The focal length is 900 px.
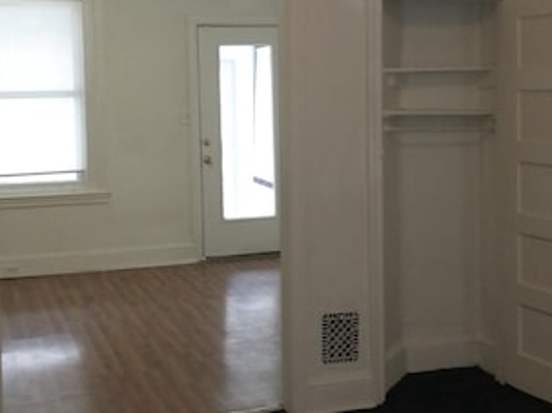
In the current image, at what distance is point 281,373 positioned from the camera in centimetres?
435

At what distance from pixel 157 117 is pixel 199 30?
82 cm

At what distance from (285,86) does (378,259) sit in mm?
912

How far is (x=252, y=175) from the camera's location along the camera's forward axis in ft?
25.9

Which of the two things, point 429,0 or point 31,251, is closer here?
point 429,0

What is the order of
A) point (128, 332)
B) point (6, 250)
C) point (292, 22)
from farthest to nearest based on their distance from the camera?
point (6, 250), point (128, 332), point (292, 22)

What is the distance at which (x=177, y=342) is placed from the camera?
5.31 metres

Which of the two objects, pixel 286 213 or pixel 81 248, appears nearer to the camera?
pixel 286 213

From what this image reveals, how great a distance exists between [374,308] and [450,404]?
1.83ft

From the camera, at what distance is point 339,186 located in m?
4.08

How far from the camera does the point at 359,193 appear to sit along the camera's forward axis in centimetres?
411

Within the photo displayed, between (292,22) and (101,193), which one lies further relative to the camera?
(101,193)

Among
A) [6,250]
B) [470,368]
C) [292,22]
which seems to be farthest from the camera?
[6,250]

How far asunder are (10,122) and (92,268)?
4.44 ft

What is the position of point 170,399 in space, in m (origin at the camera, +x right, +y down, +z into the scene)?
(-0.50, 0.92, 4.34)

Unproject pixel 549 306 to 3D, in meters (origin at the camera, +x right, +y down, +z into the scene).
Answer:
(1.25, 0.45, 4.14)

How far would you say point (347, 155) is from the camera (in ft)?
13.4

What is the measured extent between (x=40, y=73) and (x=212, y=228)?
1923mm

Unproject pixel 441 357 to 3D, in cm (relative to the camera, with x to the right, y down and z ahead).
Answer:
(85, 77, 467)

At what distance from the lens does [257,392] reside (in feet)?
14.5

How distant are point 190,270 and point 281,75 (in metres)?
3.64

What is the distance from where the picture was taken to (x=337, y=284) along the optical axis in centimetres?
413

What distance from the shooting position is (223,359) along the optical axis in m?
4.97
